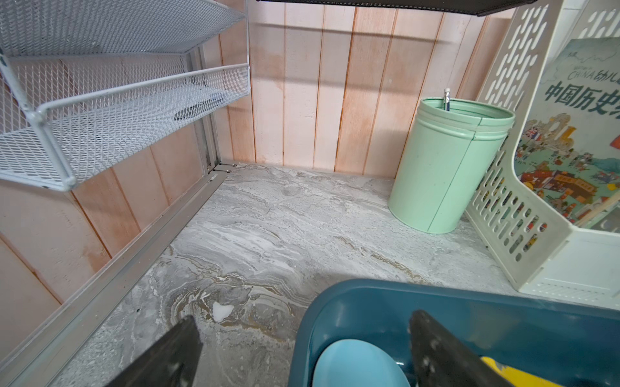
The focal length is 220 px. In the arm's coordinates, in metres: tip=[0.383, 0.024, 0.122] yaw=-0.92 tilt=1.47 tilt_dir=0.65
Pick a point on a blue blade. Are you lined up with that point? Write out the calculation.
Blue blade: pixel (356, 365)
Going straight down, the gripper lands at: (302, 363)
Error right in the image ≈ 0.040 m
Error up in the image ≈ 0.018 m
Image right, in the arm's axes = (cos(yaw), sin(yaw)) = (cos(-0.92), sin(-0.92)) = (0.606, -0.796)
Image up, in the arm's axes = (-sin(yaw), cos(yaw)) = (0.796, 0.606)
Move = error right * image right + error up * image up = 0.040 * (0.606, -0.796) + 0.018 * (0.796, 0.606) = (0.039, -0.021) m
Goal = tip + move = (0.383, 0.024) + (0.039, -0.021) = (0.422, 0.003) m
Length of the move = sqrt(0.039^2 + (-0.021)^2) = 0.044 m
Lined up (within 0.02 m)? 0.044 >= 0.02, so no
